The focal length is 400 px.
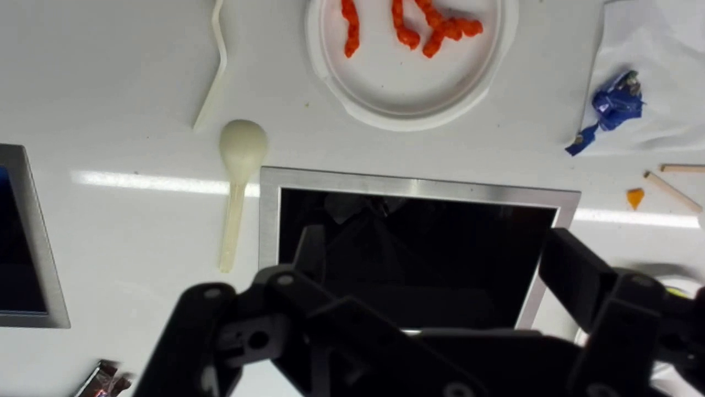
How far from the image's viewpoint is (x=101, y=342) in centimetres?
41.3

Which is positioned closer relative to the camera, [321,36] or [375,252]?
[321,36]

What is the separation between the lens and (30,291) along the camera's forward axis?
1.251 ft

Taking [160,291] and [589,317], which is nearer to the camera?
[589,317]

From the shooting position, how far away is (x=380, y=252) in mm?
389

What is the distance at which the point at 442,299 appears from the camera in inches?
16.47

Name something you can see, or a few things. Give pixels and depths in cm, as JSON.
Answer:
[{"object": "presumed bin", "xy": [413, 188], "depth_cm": 35.6}]

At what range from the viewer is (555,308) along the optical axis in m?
0.428

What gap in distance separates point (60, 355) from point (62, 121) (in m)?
0.257

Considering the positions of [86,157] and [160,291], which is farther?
[160,291]

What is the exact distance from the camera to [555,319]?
1.424 ft

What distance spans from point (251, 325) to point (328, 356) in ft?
0.090

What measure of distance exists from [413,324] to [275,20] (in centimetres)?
31.9

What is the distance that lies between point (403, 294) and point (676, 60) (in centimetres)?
30.4

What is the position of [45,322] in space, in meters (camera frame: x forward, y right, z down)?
(0.398, -0.305, 0.121)

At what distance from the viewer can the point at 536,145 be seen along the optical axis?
13.60 inches

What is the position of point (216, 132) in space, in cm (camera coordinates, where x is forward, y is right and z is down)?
(32.6, -11.2, -5.4)

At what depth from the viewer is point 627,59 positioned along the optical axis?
31.3 centimetres
